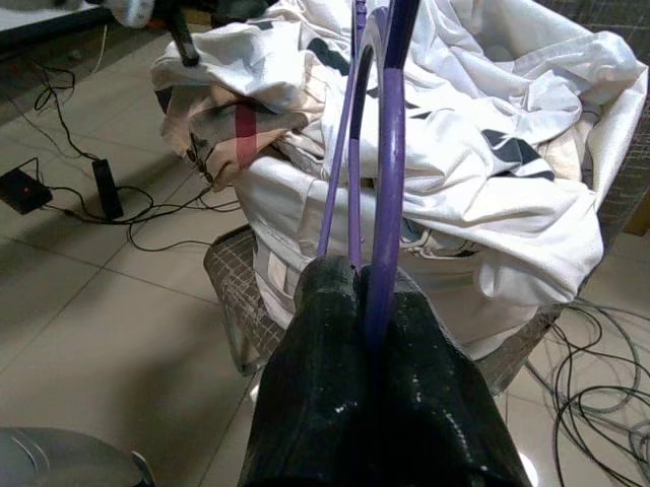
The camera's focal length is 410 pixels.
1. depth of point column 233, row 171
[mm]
355 mm.
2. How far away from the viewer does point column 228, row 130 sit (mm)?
354 mm.
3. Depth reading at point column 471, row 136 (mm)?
273 mm.
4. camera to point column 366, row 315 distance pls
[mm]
67 mm.
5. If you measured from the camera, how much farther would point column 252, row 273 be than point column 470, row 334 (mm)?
148 mm.
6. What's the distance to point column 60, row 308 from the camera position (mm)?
1104 mm.
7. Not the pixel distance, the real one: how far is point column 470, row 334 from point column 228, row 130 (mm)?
345 mm.
